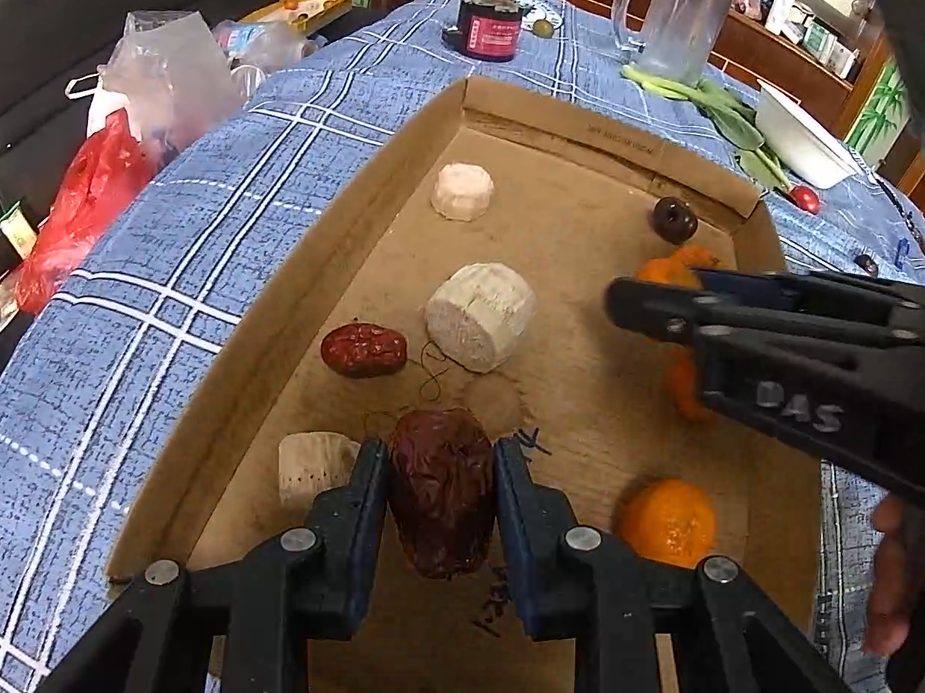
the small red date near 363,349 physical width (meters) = 0.020
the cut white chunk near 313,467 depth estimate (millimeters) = 119
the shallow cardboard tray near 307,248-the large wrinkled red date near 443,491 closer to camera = large wrinkled red date
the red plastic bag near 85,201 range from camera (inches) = 16.6
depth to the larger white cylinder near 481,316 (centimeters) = 14.8
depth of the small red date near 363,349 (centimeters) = 15.5
